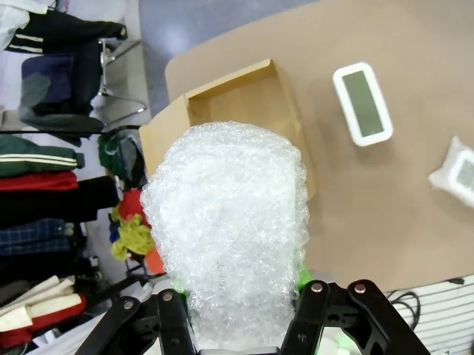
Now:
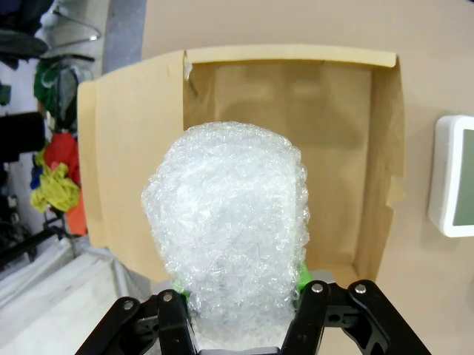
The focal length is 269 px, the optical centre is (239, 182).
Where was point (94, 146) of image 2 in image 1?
[154, 159]
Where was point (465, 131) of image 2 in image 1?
[343, 77]
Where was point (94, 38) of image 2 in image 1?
[141, 110]
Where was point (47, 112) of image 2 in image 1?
[115, 176]
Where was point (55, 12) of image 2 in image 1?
[103, 94]
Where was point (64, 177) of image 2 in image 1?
[140, 224]
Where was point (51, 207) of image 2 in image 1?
[131, 255]
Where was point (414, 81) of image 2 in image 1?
[314, 65]
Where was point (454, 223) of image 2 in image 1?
[366, 135]
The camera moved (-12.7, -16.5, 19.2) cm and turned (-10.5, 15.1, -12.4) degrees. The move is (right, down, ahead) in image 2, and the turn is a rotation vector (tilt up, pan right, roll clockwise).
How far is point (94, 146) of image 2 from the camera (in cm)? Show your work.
Match in image 1: (154, 159)
Lens distortion: too large to triangulate
Depth ≈ 31.4 cm
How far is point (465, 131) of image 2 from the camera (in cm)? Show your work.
Match in image 1: (343, 77)
Lens distortion: too large to triangulate
Depth ≈ 21.0 cm
